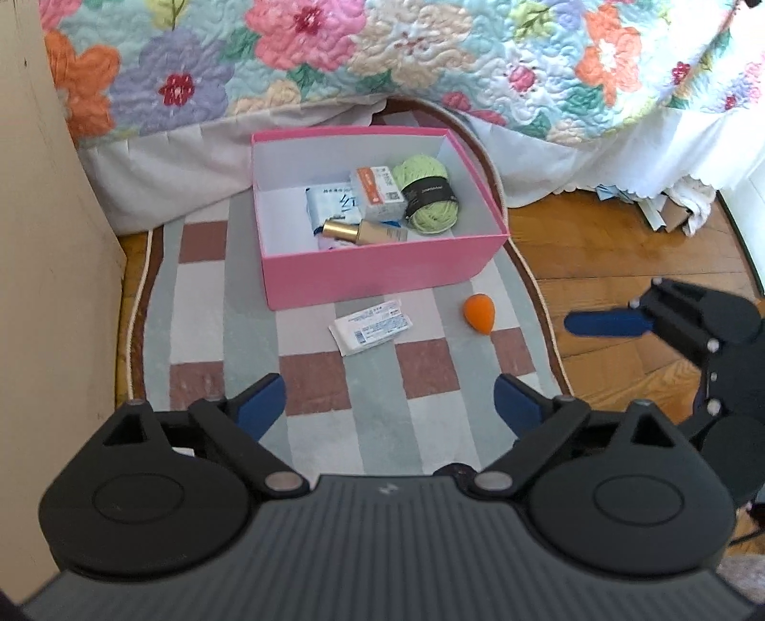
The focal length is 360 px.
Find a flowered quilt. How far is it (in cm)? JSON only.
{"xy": [431, 58], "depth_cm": 37.4}
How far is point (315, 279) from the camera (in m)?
0.367
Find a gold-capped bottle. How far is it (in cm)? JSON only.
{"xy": [364, 233], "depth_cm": 44.5}
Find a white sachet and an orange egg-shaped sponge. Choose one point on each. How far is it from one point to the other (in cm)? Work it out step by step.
White sachet: at (372, 326), depth ≈ 39.8 cm
Orange egg-shaped sponge: at (479, 313), depth ≈ 43.3 cm
Difference in the image plane ≈ 13.2 cm
Depth difference = 43.3 − 39.8 = 3.5 cm
Distance = √(difference in the image plane² + depth difference²) = √(13.2² + 3.5²) = 13.7 cm
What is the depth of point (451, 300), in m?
0.467
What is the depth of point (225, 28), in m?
0.307
